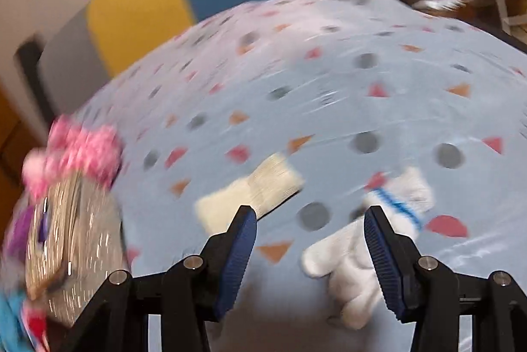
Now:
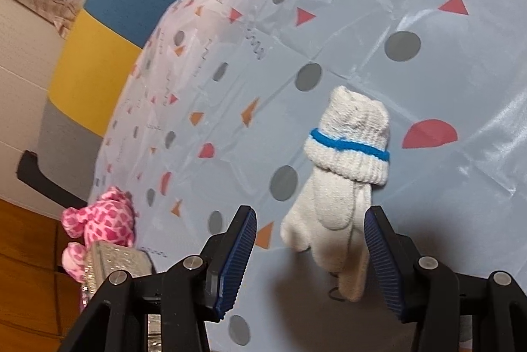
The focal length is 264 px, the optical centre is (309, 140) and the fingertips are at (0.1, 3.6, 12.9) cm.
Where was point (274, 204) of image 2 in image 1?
[298, 229]
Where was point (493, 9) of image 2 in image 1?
[520, 158]
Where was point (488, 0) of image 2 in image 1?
[520, 150]
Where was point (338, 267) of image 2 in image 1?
[348, 298]
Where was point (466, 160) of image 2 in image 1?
[467, 251]
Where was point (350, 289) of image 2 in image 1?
[352, 318]
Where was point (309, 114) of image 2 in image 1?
[357, 173]
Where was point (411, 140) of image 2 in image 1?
[434, 225]
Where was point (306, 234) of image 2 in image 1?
[328, 264]
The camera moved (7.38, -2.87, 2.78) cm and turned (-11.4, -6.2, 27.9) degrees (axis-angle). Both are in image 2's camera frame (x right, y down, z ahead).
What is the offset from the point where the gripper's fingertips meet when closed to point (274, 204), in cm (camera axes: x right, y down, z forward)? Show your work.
In image 1: (298, 229)
Lens distortion: small
Without the rotation = (298, 229) rotated by (11.4, 6.2, -27.9) degrees = (355, 164)
Disparity in x = 355 - 274 = 81 px
Pixels from centre = 355 - 309 = 46 px
Depth = (focal length * move right - pixels from centre * move ahead) / disparity = (264 * 7.38 - 46 * 2.78) / 81 = (1948.32 - 127.88) / 81 = 1820.44 / 81 = 22.5 cm
Right of the camera ~ -3.1 cm
Down from the camera ~ 5.6 cm
From the fingertips = (right, down, depth) - fingertips = (-3.1, 5.6, 22.5) - (0.1, 3.6, 12.9) = (-3.2, 2.0, 9.6) cm
Is that point where the fingertips would close? no
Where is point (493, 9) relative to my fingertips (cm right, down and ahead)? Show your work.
In image 1: (520, 158)
Lens distortion: too large to triangulate
Estimated depth ~ 14.9 cm
Right of the camera ~ 14.3 cm
Down from the camera ~ -10.1 cm
From the fingertips = (right, down, depth) - fingertips = (14.3, -10.1, 14.9) - (0.1, 3.6, 12.9) = (14.2, -13.7, 2.0) cm
Is that point where the fingertips would close? no
